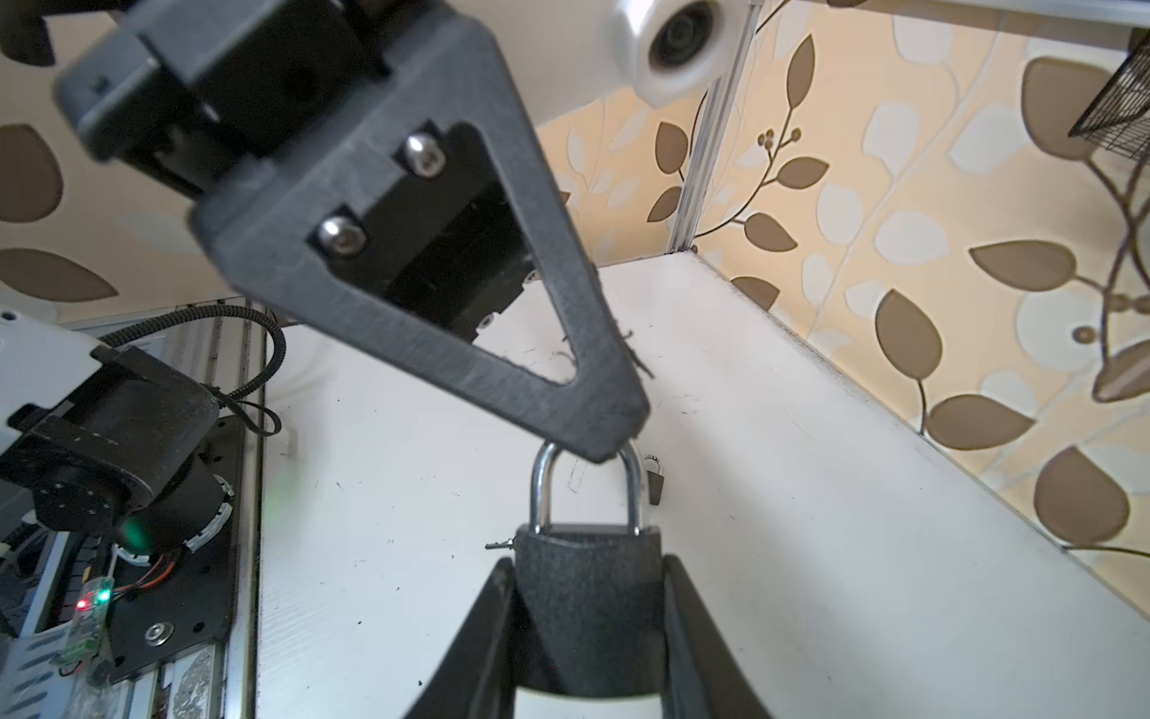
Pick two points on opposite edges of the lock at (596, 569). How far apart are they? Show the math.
True size ~ 3.1 cm
Endpoints: (515, 570), (662, 569)
Apparent size = sqrt((662 - 515)**2 + (570 - 569)**2) = 147 px
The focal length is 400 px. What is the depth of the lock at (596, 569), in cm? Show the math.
Distance = focal length * true size / apparent size = 400 * 3.1 / 147 = 8.4 cm
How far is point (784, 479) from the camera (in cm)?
44.9
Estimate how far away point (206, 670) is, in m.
0.27
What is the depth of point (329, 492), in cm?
37.1
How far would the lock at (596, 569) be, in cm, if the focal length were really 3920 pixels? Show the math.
Distance = focal length * true size / apparent size = 3920 * 3.1 / 147 = 82.7 cm
